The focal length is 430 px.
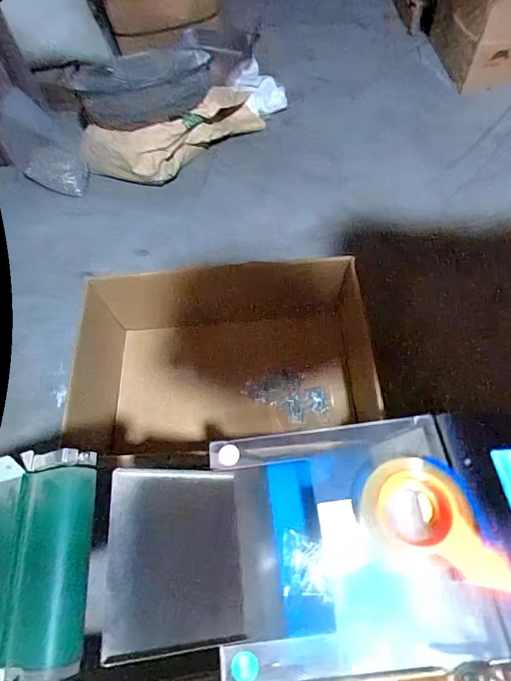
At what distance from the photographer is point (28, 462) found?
417mm

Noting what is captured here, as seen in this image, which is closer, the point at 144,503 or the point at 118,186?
the point at 144,503

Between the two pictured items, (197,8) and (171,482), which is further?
(197,8)

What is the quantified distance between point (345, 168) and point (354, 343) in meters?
0.64

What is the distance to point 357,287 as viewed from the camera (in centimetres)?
87.8

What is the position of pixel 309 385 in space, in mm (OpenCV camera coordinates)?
(118, 97, 937)

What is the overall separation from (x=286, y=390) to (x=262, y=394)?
5.2 cm

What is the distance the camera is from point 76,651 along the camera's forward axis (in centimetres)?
35.6

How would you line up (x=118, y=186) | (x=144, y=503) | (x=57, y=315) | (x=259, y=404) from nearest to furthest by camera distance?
(x=144, y=503) → (x=259, y=404) → (x=57, y=315) → (x=118, y=186)

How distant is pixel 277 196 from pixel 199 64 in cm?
42.3

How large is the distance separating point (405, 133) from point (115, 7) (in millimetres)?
1086

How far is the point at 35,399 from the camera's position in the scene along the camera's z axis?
0.97 metres

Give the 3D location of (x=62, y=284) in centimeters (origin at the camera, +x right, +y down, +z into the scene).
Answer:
(-51.6, -15.1, 115.2)

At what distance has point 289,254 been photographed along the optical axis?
1.24 m

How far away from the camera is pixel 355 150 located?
127.8cm

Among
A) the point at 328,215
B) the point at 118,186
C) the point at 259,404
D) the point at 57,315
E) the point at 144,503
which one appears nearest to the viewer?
the point at 144,503

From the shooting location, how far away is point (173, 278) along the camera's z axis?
2.862ft

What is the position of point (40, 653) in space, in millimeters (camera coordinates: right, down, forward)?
(-169, 246, 342)

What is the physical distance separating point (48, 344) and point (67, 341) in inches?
1.76

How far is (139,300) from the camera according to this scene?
2.902 ft

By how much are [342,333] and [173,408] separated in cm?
39.6

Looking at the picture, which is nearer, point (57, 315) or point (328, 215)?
point (57, 315)

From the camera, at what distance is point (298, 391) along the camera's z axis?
3.062 feet
